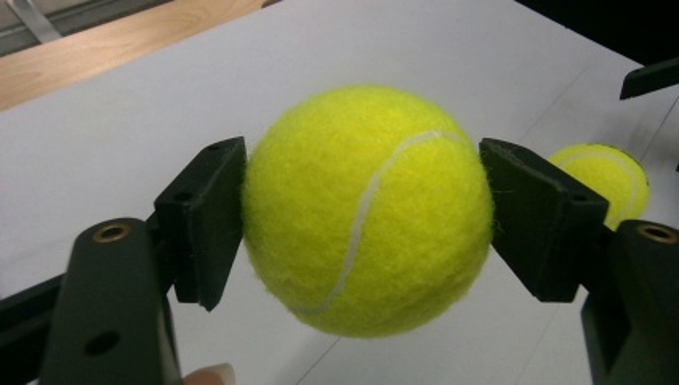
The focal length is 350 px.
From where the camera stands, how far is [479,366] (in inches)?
8.20

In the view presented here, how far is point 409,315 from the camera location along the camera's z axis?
0.086 m

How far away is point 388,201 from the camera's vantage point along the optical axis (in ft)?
0.255

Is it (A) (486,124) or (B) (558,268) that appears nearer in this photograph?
(B) (558,268)

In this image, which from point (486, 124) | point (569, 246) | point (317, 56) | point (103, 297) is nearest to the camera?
point (103, 297)

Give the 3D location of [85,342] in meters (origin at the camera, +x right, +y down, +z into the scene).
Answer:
(-0.037, 0.022, 0.050)

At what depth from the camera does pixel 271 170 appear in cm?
8.9

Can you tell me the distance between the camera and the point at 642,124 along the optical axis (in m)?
0.360

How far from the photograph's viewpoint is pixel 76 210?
23.1 centimetres

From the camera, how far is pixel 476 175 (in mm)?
89

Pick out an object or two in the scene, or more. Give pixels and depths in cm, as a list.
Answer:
- tennis ball [367,210]: 7.8 cm

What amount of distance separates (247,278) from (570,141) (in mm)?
318

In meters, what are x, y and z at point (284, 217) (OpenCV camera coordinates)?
(-0.013, 0.006, 0.085)

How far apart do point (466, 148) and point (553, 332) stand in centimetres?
20.1

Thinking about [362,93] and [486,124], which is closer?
[362,93]

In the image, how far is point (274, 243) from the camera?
87 millimetres

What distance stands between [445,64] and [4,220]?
1.294ft

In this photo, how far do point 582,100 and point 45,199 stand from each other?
1.608ft
